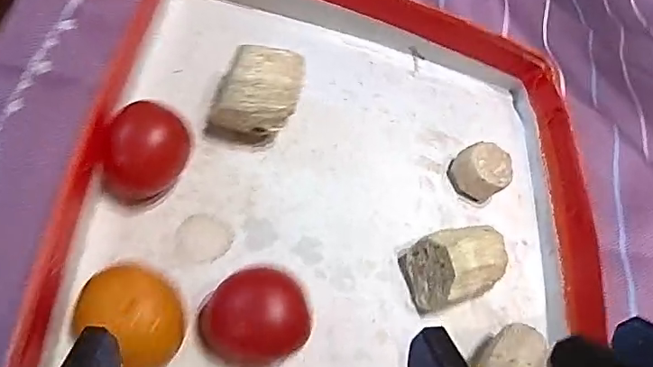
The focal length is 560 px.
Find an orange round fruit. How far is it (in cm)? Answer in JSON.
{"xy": [128, 317], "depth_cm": 15.1}
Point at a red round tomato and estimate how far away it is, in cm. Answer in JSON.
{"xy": [255, 316], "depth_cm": 16.3}
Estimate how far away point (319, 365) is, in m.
0.184
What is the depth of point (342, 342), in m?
0.190
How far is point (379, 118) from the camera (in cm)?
24.5
